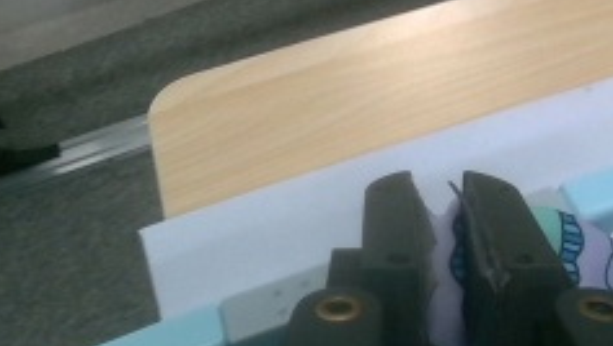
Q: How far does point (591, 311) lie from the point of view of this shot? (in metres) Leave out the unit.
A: 0.067
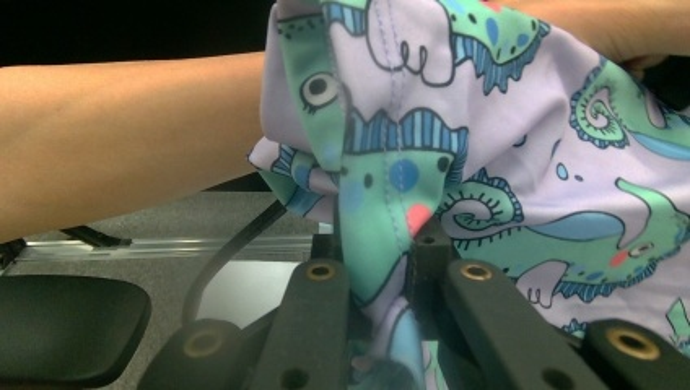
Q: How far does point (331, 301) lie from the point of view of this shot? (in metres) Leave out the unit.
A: 0.065
